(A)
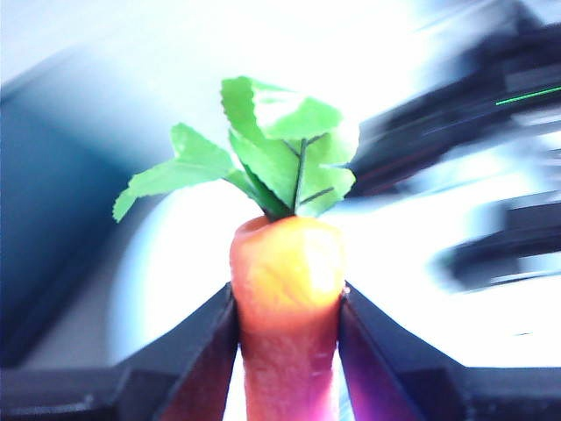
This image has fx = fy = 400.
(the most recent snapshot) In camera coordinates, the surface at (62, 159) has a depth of 37.0 cm.
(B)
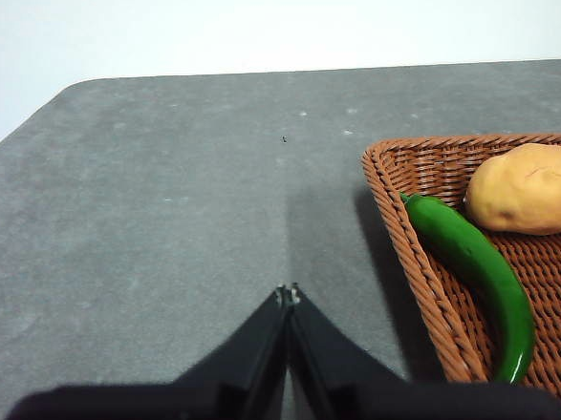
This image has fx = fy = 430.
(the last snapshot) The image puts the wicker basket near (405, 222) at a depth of 25.0 cm.
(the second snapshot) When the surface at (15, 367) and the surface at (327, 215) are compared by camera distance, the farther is the surface at (327, 215).
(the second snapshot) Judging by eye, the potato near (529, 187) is 28.4 cm from the camera.
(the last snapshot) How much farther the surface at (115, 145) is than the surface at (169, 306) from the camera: 21.6 cm.
